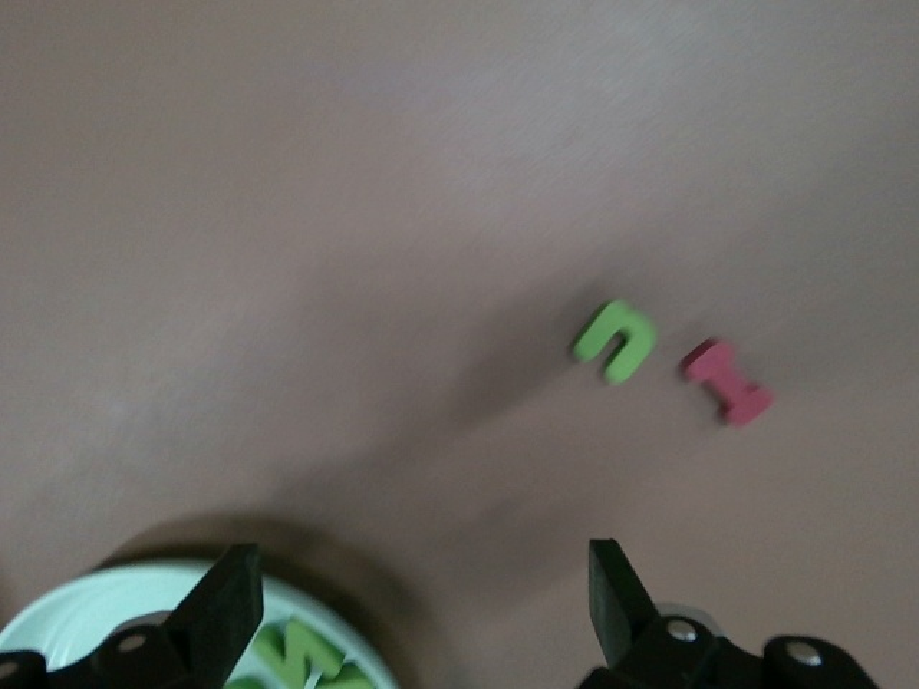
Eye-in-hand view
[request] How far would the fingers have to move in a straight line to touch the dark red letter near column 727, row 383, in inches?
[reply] approximately 4.9 inches
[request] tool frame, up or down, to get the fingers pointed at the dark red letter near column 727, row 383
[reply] up
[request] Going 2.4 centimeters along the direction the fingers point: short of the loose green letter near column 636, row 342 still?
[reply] yep
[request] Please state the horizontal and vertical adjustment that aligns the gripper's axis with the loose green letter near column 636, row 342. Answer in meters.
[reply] 0.074 meters right and 0.057 meters up
